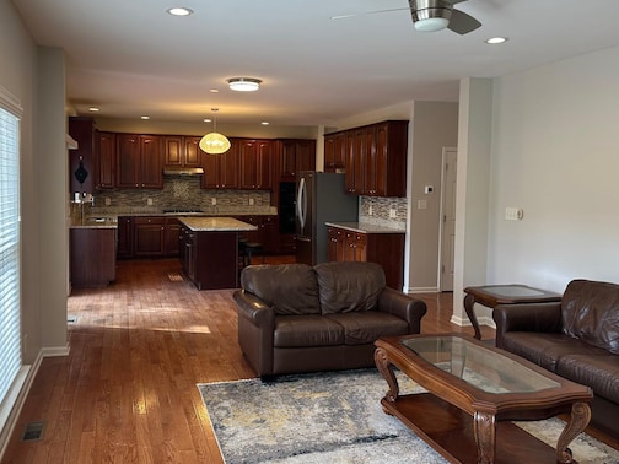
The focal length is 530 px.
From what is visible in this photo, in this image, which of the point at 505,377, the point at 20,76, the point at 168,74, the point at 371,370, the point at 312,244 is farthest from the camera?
the point at 312,244

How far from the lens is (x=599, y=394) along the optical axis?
3.35m

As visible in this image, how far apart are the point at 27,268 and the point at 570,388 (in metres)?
3.69

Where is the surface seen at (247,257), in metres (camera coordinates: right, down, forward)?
(-1.00, 0.40, 8.48)

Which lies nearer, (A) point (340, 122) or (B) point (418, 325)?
(B) point (418, 325)

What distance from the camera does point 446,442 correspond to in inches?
119

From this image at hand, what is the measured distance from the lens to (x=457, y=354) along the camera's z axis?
11.3 feet

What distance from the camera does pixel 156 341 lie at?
196 inches

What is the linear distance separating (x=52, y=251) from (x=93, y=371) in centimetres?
109

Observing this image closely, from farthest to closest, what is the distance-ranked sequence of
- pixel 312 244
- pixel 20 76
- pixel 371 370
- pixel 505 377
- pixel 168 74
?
pixel 312 244 > pixel 168 74 > pixel 371 370 > pixel 20 76 > pixel 505 377

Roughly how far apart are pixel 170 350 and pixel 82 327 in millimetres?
1207

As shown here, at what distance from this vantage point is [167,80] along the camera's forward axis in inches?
229

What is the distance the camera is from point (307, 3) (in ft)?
10.7

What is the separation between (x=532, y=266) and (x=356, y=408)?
2.68m

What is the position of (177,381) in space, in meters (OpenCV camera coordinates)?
(-1.01, 1.13, 4.05)

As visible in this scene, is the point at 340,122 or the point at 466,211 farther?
the point at 340,122

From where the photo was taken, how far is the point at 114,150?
32.0ft

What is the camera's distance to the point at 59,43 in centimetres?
421

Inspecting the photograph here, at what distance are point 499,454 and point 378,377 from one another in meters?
1.37

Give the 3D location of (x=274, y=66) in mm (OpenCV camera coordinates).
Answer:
(-343, -1613, 5135)

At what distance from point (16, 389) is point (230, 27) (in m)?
2.86

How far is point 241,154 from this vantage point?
1067cm
